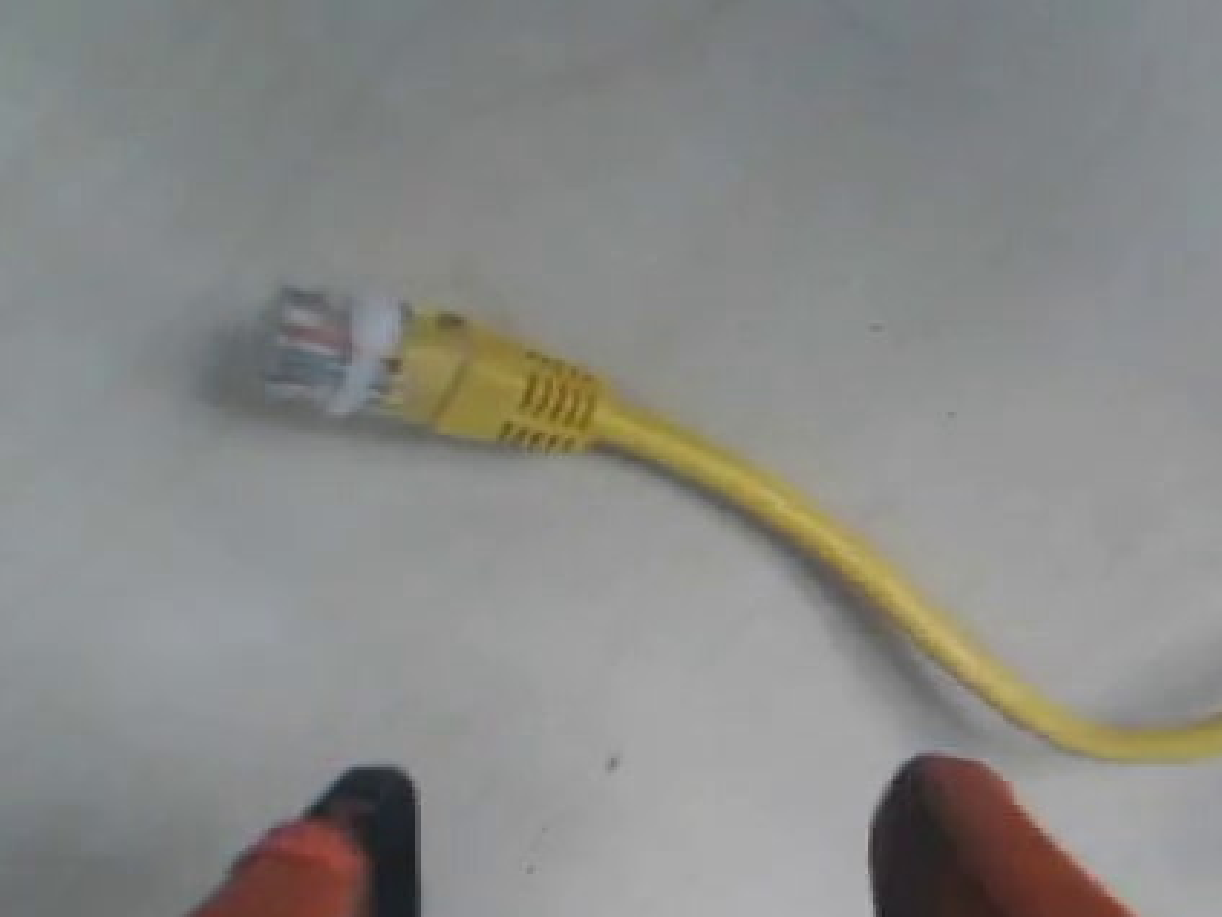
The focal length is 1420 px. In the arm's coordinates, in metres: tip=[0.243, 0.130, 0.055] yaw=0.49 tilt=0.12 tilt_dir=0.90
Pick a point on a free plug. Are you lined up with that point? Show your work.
Free plug: pixel (338, 359)
Spot straight below the gripper: (607, 586)
Error right in the image: about -0.030 m
Error up in the image: about 0.035 m
Image right, in the arm's axes = (cos(yaw), sin(yaw)) = (cos(0.49), sin(0.49)) = (0.882, 0.471)
Image up, in the arm's axes = (-sin(yaw), cos(yaw)) = (-0.471, 0.882)
Move = error right * image right + error up * image up = -0.030 * (0.882, 0.471) + 0.035 * (-0.471, 0.882) = (-0.043, 0.017) m
New position = tip + move = (0.243, 0.130) + (-0.043, 0.017) = (0.200, 0.147) m
Length of the move = sqrt((-0.043)^2 + 0.017^2) = 0.046 m
Lined up (within 0.02 m)? 0.046 >= 0.02, so no
